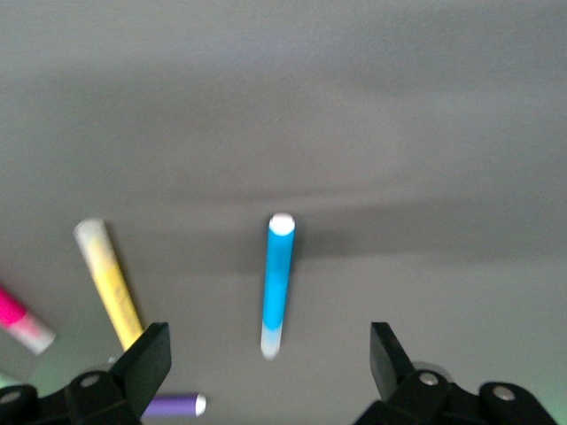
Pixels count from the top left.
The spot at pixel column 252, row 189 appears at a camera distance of 20.5 cm.
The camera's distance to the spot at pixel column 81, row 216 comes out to 22.5 cm.
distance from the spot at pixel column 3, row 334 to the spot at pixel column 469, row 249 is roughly 39.6 cm
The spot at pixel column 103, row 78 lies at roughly 17.3 cm from the camera.
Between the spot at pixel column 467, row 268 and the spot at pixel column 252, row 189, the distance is 15.3 cm.
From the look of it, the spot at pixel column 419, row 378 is 10.6 cm from the camera.
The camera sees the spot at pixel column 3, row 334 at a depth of 30.9 cm.
